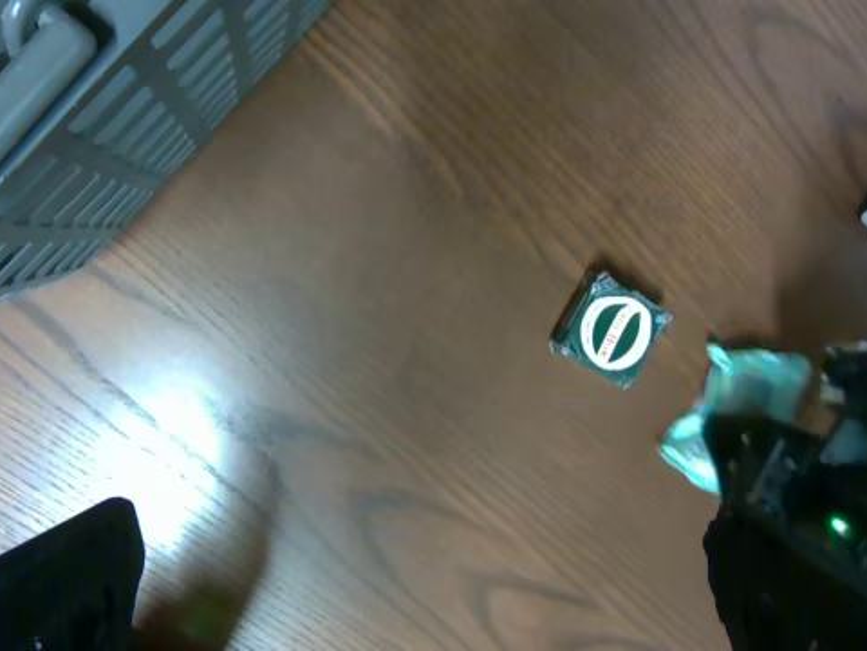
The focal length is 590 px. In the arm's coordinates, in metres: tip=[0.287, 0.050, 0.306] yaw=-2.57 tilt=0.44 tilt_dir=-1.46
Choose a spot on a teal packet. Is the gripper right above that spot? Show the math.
Teal packet: pixel (609, 326)
Spot straight below the gripper: (322, 345)
Gap right in the picture: about 0.197 m
Gap up in the picture: about 0.015 m
Picture right, in the arm's axes = (cos(yaw), sin(yaw)) = (cos(-2.57), sin(-2.57)) = (-0.841, -0.541)
Picture up, in the arm's axes = (-sin(yaw), cos(yaw)) = (0.541, -0.841)
Move = gap right * picture right + gap up * picture up = 0.197 * (-0.841, -0.541) + 0.015 * (0.541, -0.841) = (-0.158, -0.119) m
Goal = tip + move = (0.287, 0.050) + (-0.158, -0.119) = (0.129, -0.069) m
Length of the move = sqrt((-0.158)^2 + (-0.119)^2) = 0.198 m
Lined up (within 0.02 m)? 0.198 >= 0.02, so no
